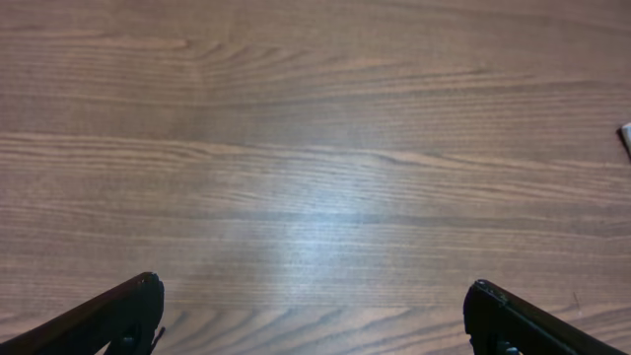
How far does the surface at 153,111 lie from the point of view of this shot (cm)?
32.8 cm

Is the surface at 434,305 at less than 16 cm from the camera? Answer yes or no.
no

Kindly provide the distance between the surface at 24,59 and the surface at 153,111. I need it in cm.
14.0 cm

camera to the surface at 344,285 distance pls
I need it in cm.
30.9 cm

